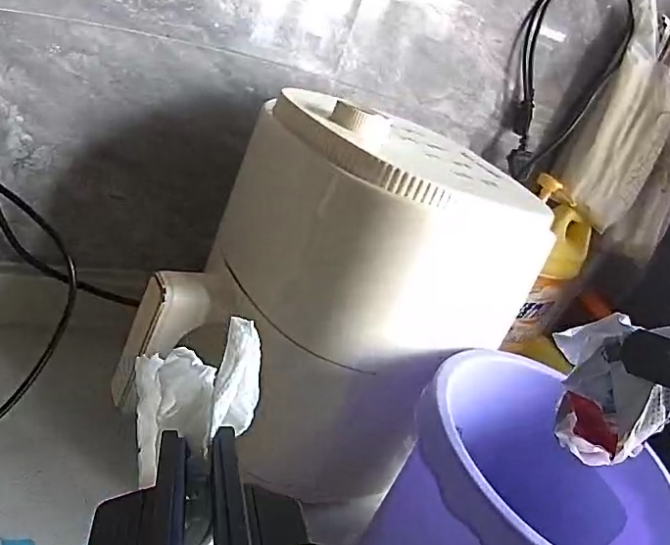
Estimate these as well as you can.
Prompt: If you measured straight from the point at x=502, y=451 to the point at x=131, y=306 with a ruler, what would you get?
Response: about 33.0 cm

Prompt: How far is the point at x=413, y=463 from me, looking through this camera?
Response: about 33.5 cm

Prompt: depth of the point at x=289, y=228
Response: about 36.3 cm

